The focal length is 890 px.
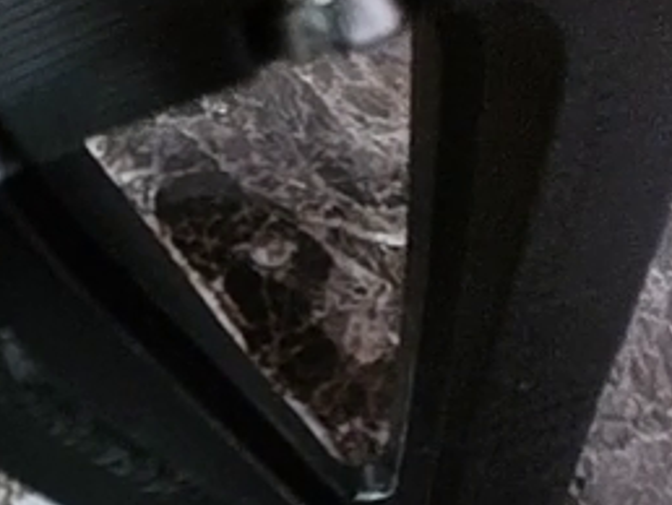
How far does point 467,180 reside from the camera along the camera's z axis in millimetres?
48

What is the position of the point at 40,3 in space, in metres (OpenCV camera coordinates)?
(-0.012, -0.011, 0.035)

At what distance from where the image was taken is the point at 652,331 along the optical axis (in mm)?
135

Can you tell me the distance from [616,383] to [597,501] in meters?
0.018

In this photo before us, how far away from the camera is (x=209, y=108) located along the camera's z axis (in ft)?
0.466

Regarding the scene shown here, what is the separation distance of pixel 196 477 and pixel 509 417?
0.84 inches

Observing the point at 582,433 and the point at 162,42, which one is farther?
the point at 582,433

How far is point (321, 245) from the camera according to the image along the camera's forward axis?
13.3 centimetres

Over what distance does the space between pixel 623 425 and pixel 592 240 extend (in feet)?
0.282

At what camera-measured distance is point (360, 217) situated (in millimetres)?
136

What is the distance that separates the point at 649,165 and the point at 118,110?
28 millimetres

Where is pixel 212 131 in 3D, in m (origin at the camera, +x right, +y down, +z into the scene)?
(-0.019, -0.019, 0.140)

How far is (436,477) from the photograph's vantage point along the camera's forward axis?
0.206 ft

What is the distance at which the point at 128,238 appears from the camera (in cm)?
7.8

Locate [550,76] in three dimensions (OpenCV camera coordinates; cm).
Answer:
(1.1, -0.9, 4.2)

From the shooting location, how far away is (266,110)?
0.143m

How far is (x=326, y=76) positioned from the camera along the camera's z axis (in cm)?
14.8

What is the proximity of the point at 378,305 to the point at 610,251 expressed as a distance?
8.0cm
